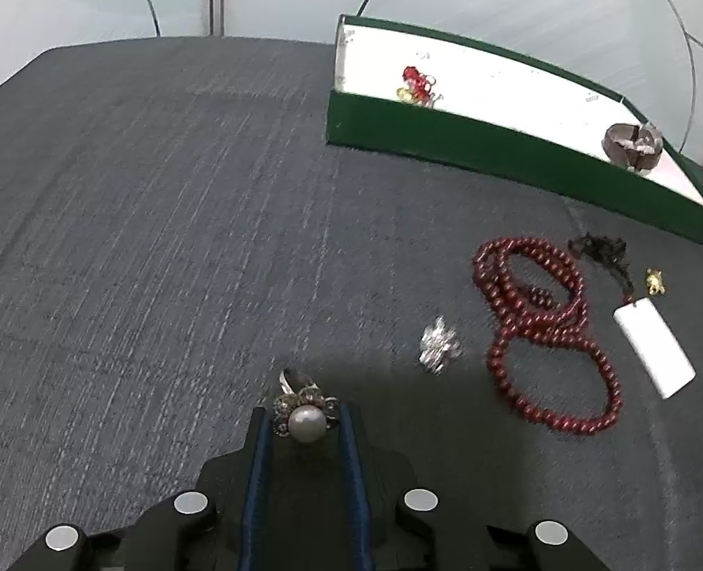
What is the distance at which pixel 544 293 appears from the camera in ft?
0.631

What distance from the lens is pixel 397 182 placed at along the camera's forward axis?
0.763 feet

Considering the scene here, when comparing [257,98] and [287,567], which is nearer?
[287,567]

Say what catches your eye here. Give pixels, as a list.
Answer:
- pearl ring (305, 421)

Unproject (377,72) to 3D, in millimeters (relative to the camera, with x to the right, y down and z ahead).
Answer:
(26, -185, 342)

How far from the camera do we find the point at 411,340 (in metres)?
0.165

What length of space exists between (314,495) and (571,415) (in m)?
0.107

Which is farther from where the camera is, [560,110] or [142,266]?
[560,110]

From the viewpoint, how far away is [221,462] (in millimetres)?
88

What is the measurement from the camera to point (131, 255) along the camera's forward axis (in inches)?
6.73

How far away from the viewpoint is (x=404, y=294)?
180 millimetres

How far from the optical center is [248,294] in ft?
0.547

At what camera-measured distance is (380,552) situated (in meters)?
0.064

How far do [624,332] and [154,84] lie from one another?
35.5cm

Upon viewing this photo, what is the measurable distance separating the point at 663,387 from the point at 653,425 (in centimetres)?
2.5

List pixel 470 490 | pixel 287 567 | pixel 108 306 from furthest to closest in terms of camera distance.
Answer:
pixel 108 306 > pixel 470 490 > pixel 287 567

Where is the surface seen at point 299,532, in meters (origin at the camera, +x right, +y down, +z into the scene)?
(-0.014, 0.074, 0.112)

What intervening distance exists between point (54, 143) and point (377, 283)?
227mm
